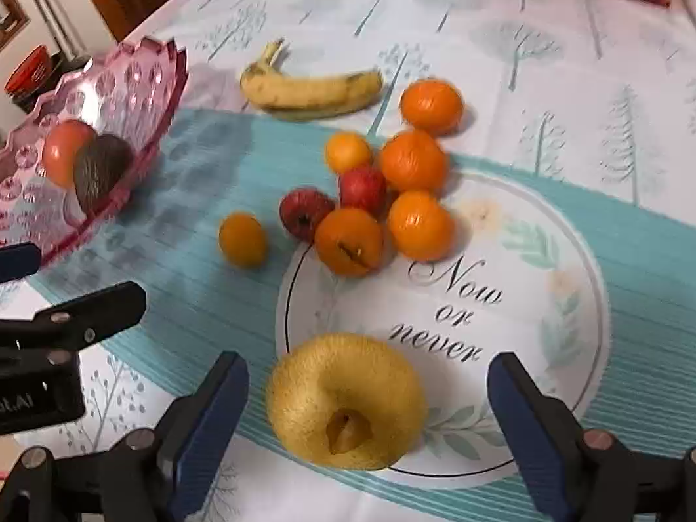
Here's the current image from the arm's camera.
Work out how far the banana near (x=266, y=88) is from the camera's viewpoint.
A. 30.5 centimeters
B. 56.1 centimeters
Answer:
A. 30.5 centimeters
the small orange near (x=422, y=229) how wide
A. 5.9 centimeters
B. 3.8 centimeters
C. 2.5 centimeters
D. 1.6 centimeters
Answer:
B. 3.8 centimeters
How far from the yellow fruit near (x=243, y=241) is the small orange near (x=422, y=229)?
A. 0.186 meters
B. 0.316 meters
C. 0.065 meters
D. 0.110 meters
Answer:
D. 0.110 meters
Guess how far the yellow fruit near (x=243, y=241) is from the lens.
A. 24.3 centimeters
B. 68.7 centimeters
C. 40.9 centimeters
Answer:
A. 24.3 centimeters
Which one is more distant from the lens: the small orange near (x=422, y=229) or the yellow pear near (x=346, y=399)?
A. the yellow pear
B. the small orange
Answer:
B. the small orange
